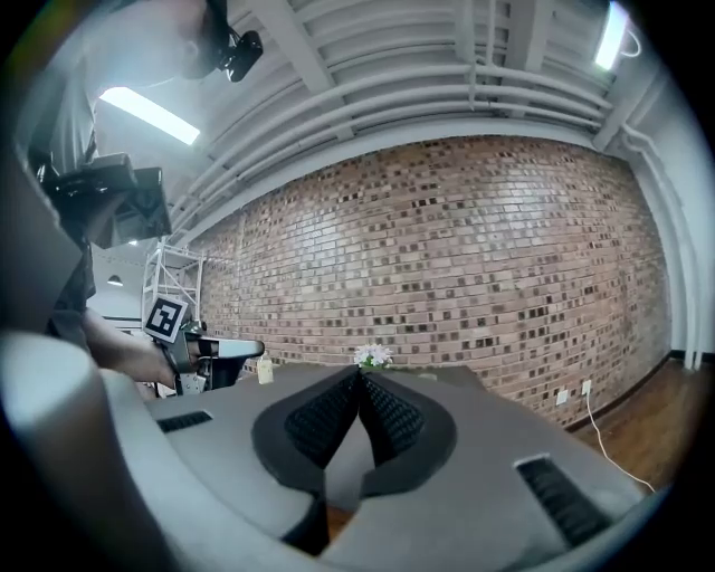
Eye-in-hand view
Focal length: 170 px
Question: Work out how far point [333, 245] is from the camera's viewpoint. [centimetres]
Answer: 117.4 centimetres

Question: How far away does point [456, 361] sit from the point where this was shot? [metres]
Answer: 0.826 metres

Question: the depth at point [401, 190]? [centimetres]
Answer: 106.6 centimetres

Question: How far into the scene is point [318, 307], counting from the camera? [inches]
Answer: 45.1 inches

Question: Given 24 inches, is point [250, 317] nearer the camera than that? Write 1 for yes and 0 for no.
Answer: 0

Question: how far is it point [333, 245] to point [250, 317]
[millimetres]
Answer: 1004 millimetres

